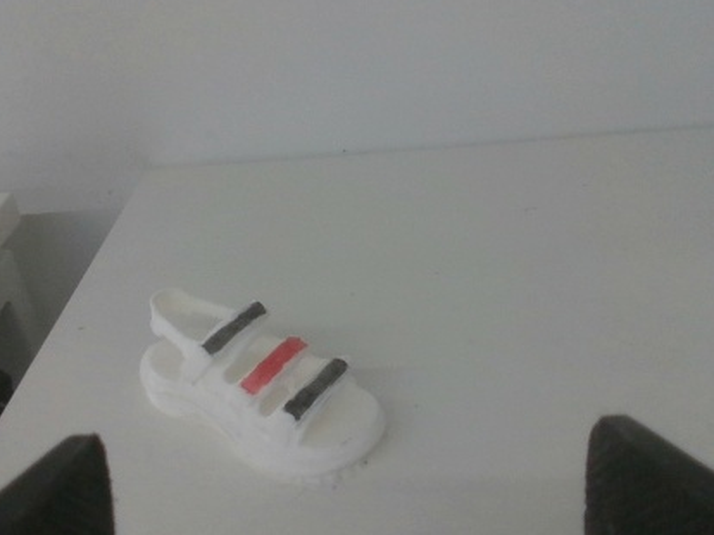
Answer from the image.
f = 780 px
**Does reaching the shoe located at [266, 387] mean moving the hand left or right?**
left

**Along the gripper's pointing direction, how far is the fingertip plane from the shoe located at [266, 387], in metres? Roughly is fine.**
0.20 metres

